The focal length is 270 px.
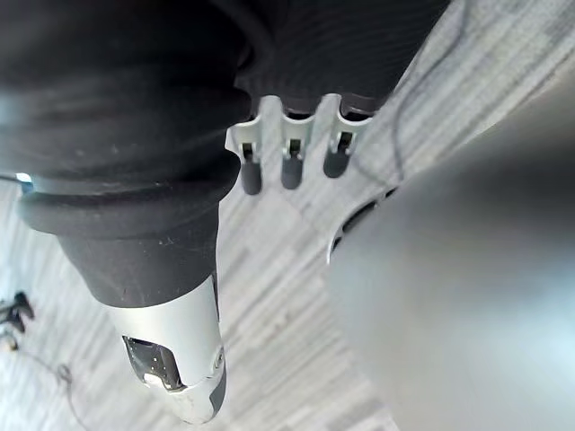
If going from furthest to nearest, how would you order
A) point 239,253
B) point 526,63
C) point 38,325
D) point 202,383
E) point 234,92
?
1. point 38,325
2. point 239,253
3. point 526,63
4. point 202,383
5. point 234,92

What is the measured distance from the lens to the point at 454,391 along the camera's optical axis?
0.132 m

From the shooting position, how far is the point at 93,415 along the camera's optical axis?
3.776ft

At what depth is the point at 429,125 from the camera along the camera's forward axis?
504 mm

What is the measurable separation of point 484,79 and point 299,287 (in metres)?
0.546

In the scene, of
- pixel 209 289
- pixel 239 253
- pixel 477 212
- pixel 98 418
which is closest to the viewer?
pixel 209 289

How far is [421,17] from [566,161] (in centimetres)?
11.3

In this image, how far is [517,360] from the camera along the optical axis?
0.109 meters

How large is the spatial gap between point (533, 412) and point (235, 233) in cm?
67.1

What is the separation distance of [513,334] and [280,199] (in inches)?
22.51

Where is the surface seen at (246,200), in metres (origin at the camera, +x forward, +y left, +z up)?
(0.711, 0.090, 0.067)

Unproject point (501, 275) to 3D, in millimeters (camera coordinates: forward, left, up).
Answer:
(121, -100, -22)

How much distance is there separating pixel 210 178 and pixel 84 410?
1.645 metres

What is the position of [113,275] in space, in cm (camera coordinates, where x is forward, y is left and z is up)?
(6.8, 4.3, -1.3)

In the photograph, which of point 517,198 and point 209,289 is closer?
point 209,289

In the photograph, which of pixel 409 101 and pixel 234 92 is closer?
pixel 234 92

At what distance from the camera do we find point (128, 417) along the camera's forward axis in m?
1.023

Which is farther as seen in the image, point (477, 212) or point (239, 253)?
point (239, 253)

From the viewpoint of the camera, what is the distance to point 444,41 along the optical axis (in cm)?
48.4

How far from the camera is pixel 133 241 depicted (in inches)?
2.47

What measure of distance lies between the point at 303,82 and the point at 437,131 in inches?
20.27

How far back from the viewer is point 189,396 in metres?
0.118

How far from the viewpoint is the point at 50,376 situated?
4.393 ft
